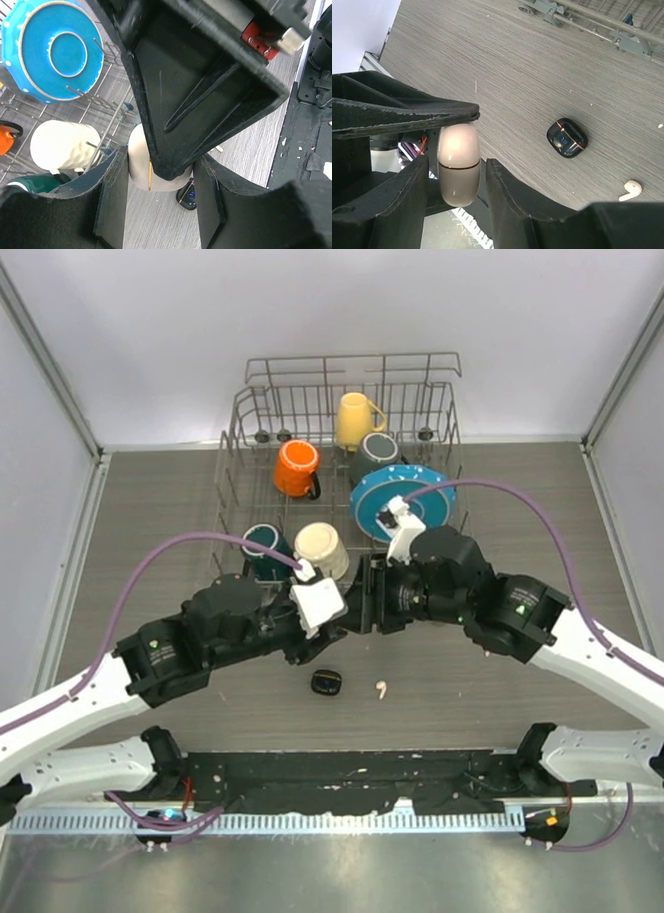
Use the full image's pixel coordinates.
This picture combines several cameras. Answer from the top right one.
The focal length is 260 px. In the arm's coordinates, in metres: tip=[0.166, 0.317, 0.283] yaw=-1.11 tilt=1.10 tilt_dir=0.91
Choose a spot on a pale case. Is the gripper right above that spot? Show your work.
Pale case: pixel (458, 163)
Spot straight below the gripper: (456, 161)
Error right in the picture ≈ 0.018 m
Error up in the picture ≈ 0.000 m
Picture right, in the arm's axes = (cos(yaw), sin(yaw)) = (cos(-1.11), sin(-1.11)) = (0.445, -0.896)
Picture up, in the arm's axes = (-sin(yaw), cos(yaw)) = (0.896, 0.445)
Move = error right * picture right + error up * picture up = 0.018 * (0.445, -0.896) + 0.000 * (0.896, 0.445) = (0.008, -0.016) m
Goal = tip + move = (0.166, 0.317) + (0.008, -0.016) = (0.174, 0.301) m
Length of the move = sqrt(0.008^2 + (-0.016)^2) = 0.018 m
Lined up (within 0.02 m)? 0.018 < 0.02, so yes
